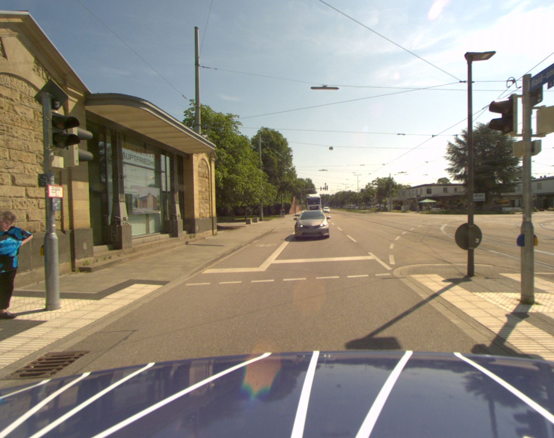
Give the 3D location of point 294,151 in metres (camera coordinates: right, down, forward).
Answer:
(3.07, -10.77, 43.84)

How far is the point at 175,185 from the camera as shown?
1241 cm

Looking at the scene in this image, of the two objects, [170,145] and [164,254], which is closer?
[164,254]

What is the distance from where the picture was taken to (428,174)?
30.3m

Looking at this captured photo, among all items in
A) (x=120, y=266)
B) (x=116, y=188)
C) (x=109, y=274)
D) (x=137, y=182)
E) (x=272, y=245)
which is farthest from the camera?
(x=272, y=245)

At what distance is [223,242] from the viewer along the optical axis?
13836 mm

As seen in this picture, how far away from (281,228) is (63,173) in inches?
652

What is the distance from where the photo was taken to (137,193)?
10660 mm

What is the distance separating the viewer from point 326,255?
374 inches

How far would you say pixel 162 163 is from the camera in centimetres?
1172

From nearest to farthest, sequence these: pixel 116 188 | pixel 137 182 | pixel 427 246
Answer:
1. pixel 116 188
2. pixel 427 246
3. pixel 137 182

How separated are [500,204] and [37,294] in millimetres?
62610

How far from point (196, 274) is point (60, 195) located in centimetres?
345

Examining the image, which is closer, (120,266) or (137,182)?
(120,266)

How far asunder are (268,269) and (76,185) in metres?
6.14

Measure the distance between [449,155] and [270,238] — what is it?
2250 inches

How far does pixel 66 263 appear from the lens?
280 inches

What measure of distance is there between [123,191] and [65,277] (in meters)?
3.76

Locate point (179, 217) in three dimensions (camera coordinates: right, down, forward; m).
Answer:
(-4.06, -0.07, 12.64)

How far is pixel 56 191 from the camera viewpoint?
6.93 meters

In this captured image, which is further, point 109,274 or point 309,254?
point 309,254

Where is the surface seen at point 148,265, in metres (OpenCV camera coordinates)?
(-3.64, 1.33, 8.69)

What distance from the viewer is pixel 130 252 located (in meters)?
9.35
